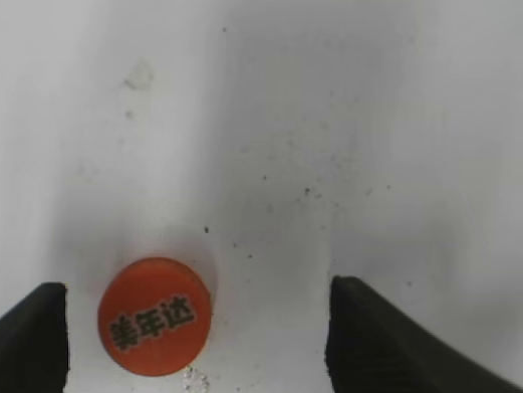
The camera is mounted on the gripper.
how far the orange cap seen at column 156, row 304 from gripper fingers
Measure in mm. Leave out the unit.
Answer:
11
